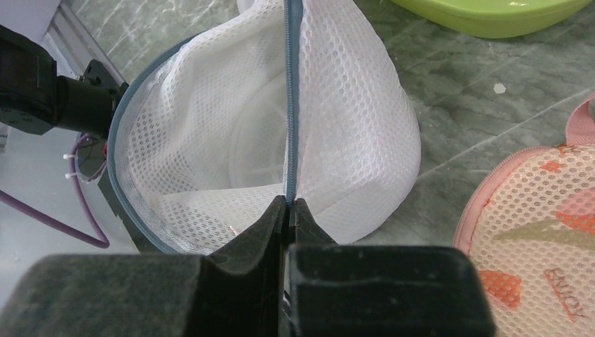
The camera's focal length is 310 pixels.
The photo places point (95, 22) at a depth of 47 centimeters.
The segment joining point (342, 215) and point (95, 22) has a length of 53 centimeters.
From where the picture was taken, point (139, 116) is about 18 centimeters away.
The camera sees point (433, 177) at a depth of 22 centimeters.
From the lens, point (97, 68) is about 43 centimeters away.
